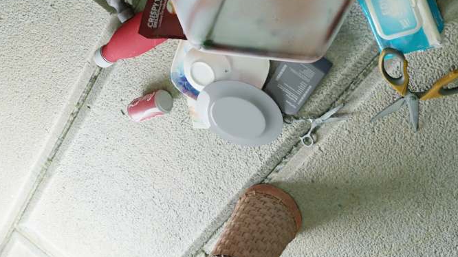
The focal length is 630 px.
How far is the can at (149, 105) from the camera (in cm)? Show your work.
Edge pixels: (126, 112), (173, 98)
True size parallel to the image plane: about 10.6 cm
Size in pixels = sqrt((173 - 126)^2 + (112 - 98)^2) = 49 px
Depth = focal length * true size / size in pixels = 630 * 10.6 / 49 = 136.3 cm
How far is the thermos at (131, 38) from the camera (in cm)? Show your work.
Edge pixels: (93, 59), (166, 39)
True size parallel to the image plane: about 15.2 cm
Size in pixels = sqrt((166 - 93)^2 + (59 - 39)^2) = 76 px
Depth = focal length * true size / size in pixels = 630 * 15.2 / 76 = 126.0 cm
